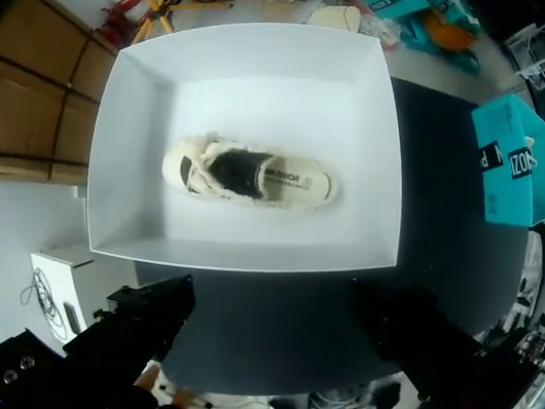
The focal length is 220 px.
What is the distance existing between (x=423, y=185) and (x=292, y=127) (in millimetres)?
273

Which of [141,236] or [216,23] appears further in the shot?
[216,23]

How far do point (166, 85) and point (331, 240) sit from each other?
42.0cm

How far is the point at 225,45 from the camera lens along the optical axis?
246 mm

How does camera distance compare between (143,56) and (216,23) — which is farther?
(216,23)

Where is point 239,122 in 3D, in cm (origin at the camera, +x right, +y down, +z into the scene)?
(-5.5, -13.6, 34.1)

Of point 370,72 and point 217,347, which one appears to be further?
point 217,347

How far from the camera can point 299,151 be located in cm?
34.2

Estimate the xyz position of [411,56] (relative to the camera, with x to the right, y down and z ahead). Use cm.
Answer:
(103.2, -109.2, 106.8)

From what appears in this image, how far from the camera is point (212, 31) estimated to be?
0.209 m

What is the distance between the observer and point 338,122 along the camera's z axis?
34.1cm

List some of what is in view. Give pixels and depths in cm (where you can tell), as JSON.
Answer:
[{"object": "white shoebox", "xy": [243, 251]}, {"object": "cream shoe", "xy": [249, 175], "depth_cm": 26.8}]

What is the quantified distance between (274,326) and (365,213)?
0.251 metres

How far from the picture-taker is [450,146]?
34.4 cm

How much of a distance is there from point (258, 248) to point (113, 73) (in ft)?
1.128

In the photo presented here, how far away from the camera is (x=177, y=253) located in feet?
0.822

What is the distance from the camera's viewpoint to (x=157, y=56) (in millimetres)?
244

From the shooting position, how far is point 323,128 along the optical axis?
1.120 ft
